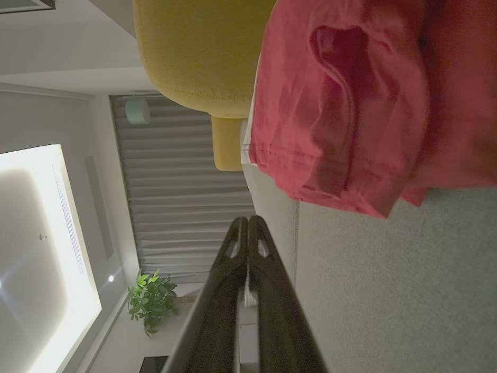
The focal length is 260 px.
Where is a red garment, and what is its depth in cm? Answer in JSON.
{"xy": [372, 109], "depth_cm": 11.7}
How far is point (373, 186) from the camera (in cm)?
11.8
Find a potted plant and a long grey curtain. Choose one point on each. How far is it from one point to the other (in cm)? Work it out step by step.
Potted plant: pixel (151, 301), depth ≈ 354.2 cm
Long grey curtain: pixel (182, 167), depth ≈ 392.2 cm
Gap across the image ≈ 192.5 cm
Depth gap = 392.2 - 354.2 = 38.0 cm
Total distance = √(gap across the image² + depth gap²) = √(192.5² + 38.0²) = 196.2 cm
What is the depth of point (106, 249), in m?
3.96
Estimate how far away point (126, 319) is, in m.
3.79
